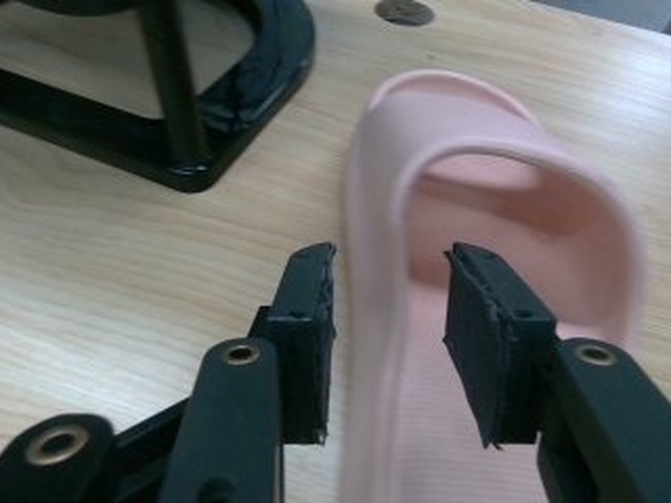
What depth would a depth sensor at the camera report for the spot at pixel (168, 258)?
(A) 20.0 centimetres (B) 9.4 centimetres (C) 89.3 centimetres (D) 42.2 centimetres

(A)

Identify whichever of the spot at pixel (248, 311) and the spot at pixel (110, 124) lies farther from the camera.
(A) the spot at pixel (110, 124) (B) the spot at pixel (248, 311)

(A)

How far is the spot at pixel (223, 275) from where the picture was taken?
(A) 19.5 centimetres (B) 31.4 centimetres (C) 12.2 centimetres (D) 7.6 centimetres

(A)

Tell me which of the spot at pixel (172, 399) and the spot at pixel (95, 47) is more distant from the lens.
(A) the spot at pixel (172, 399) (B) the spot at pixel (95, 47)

(B)

